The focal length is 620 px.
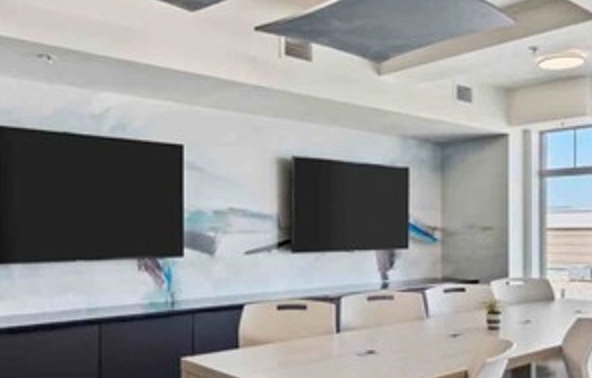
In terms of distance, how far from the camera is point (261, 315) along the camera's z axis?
3368 mm

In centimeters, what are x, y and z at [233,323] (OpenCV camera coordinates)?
(-46, 103, 473)

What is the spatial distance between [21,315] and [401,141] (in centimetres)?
418

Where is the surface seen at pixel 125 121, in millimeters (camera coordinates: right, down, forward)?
(-1275, -504, 4907)

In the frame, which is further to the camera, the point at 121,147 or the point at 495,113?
the point at 495,113

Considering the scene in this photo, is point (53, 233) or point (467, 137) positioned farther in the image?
point (467, 137)

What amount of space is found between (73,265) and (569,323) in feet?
11.2

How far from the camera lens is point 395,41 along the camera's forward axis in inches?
159

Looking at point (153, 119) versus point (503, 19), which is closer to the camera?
point (503, 19)

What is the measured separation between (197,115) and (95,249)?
1.42 m

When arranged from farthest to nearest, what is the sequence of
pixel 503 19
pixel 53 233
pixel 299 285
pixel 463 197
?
pixel 463 197 > pixel 299 285 > pixel 53 233 > pixel 503 19

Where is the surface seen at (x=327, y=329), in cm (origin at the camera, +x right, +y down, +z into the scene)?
(18, 77, 336)

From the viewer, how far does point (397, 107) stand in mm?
5436

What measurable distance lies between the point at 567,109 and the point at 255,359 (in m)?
4.57

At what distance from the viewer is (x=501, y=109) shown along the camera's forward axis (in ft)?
20.9

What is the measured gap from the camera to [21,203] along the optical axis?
428 centimetres

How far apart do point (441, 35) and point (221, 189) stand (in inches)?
93.9

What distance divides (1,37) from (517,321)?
3332 millimetres

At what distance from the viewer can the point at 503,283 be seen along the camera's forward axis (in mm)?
4860

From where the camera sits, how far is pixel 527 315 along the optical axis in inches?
153

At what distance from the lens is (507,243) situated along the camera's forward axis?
6456 mm

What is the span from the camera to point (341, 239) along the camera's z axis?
20.1 feet

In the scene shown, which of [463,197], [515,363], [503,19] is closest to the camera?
[515,363]
